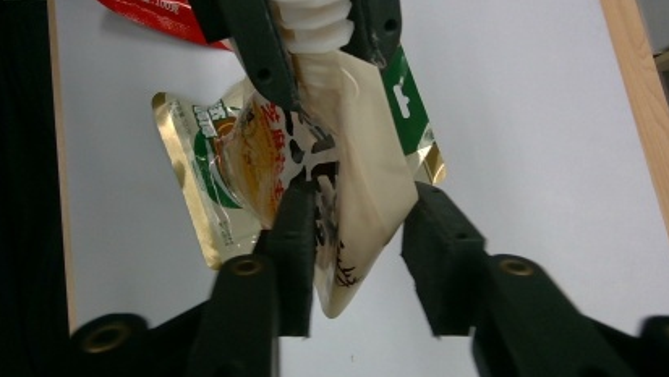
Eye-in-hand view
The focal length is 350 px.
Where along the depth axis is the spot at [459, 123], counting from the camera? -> approx. 302 mm
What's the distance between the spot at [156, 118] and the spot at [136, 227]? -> approx. 73 mm
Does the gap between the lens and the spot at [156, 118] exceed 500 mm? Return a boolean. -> false
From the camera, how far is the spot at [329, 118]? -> approx. 72 mm
